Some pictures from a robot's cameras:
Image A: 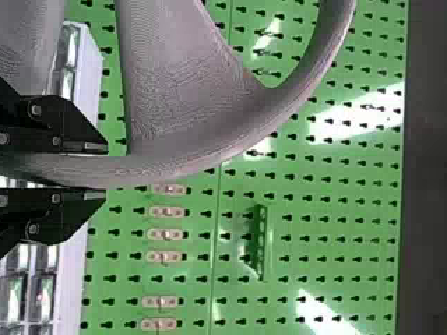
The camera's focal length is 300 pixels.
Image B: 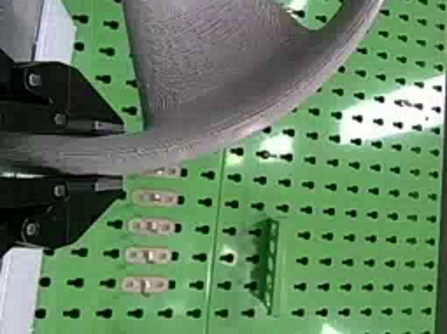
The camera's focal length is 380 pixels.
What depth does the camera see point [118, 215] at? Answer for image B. 683 mm
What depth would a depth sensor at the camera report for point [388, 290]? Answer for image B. 757 mm
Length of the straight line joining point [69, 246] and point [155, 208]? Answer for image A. 195 mm
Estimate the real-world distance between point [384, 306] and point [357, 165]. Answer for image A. 375 mm
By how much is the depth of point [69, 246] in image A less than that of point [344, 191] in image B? 227 mm
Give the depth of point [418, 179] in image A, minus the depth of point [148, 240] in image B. 197 mm
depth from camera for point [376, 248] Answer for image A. 772 mm
